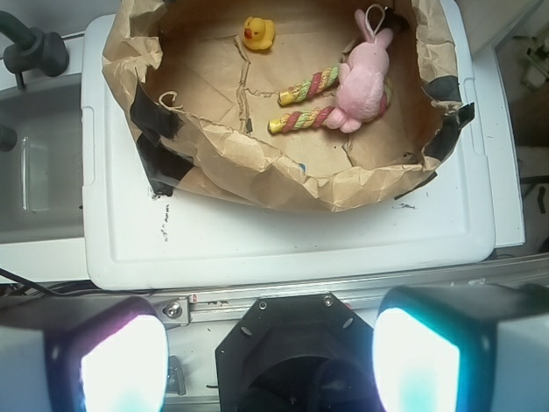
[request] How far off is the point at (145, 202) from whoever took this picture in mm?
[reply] The camera is 289 millimetres from the point at (145, 202).
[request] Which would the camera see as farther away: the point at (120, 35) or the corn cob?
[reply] This photo doesn't show any corn cob.
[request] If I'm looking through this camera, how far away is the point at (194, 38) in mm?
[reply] Close to 298 millimetres.
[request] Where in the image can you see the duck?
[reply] (257, 34)
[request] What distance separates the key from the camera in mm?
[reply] I can't spot any key.
